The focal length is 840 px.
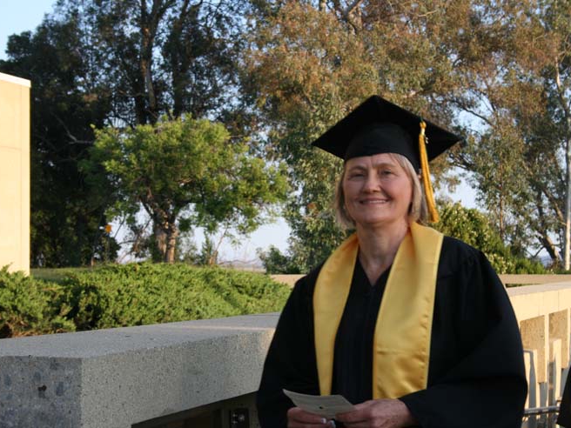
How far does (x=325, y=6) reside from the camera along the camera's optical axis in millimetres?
26113

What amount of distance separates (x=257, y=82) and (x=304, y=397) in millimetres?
23325

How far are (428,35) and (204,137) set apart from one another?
30.9 ft

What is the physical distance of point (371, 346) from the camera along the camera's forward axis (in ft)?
8.45

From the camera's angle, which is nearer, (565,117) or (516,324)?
(516,324)

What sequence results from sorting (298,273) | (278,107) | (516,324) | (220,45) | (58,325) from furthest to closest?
(220,45)
(278,107)
(298,273)
(58,325)
(516,324)

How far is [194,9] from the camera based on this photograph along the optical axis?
3061 centimetres

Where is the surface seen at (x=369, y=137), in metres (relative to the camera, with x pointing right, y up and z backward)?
(0.28, 0.25, -2.79)

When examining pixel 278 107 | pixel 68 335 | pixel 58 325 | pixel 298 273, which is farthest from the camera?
pixel 278 107

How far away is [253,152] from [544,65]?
10.8 meters

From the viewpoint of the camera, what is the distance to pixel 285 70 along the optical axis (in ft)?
75.8

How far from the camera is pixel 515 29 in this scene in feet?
91.7

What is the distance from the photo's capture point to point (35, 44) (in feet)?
103

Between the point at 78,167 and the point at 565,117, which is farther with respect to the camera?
the point at 565,117

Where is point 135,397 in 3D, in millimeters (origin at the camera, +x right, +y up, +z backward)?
(-466, -572, -2607)

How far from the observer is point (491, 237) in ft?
63.6

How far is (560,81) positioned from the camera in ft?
110

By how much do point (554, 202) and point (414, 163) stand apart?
1293 inches

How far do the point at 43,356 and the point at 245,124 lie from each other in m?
27.2

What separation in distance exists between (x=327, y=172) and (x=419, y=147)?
19.1 meters

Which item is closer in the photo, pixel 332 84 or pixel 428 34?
pixel 332 84

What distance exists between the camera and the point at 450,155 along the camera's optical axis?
99.0ft

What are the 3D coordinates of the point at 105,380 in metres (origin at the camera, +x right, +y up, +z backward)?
(-0.53, -0.49, -2.47)
